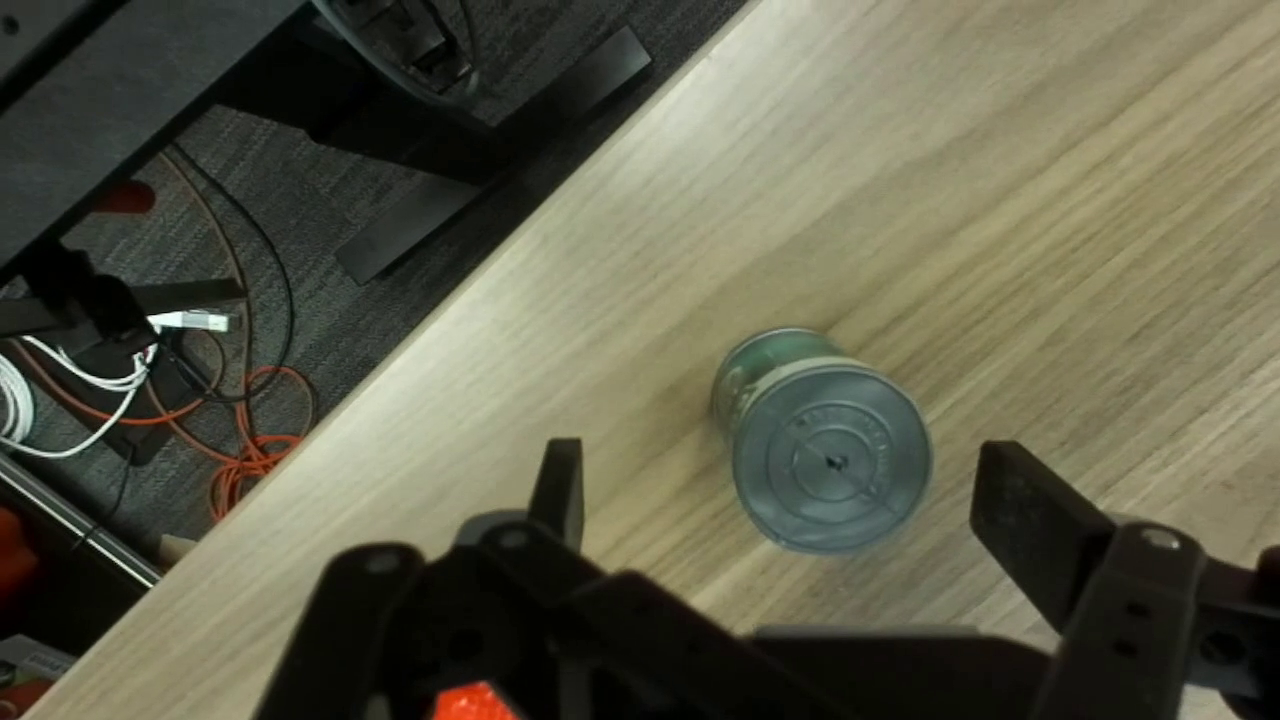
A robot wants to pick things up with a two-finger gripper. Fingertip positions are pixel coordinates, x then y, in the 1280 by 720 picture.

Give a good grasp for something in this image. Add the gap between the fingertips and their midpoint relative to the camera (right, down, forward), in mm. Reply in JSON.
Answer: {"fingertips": [[703, 501], [915, 352]], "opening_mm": 69, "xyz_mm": [43, 17, 195]}

